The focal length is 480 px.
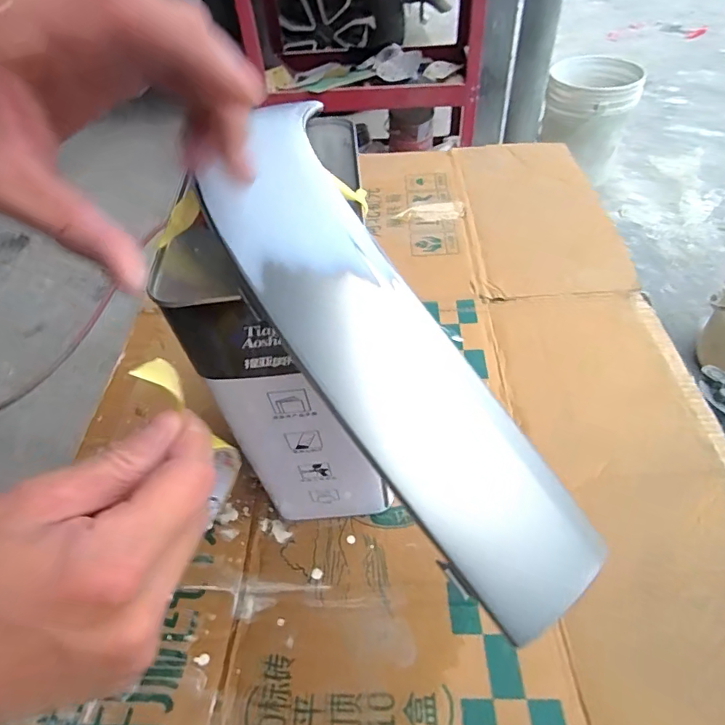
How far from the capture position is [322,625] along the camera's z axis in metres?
0.353

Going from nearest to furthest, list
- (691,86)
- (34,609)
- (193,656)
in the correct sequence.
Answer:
(34,609), (193,656), (691,86)

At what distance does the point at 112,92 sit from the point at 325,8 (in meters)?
2.399

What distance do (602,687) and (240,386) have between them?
300 millimetres

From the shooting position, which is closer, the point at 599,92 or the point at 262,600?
the point at 262,600

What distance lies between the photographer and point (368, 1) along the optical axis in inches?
79.77

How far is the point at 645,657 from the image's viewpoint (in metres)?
0.319

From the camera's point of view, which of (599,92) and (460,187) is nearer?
(460,187)

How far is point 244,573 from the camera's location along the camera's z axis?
38.7 centimetres

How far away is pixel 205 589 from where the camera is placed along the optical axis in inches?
14.86

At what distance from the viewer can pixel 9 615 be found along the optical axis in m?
0.139

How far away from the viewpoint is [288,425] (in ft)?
0.956

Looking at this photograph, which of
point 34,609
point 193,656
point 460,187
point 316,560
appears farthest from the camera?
point 460,187

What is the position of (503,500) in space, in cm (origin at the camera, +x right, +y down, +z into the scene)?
(5.5, 5.3, 18.5)

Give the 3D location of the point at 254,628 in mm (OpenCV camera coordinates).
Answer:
(-80, 197, 355)

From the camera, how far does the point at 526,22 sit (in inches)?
57.21

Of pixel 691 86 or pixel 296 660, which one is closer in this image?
pixel 296 660

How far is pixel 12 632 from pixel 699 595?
15.90 inches

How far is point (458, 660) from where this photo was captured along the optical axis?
1.069 feet

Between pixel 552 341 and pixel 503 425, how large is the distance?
0.364 metres

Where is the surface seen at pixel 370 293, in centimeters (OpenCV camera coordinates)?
(0.3, -2.7, 18.8)

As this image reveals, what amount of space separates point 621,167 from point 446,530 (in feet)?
6.661

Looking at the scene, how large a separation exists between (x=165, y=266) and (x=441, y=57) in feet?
5.479
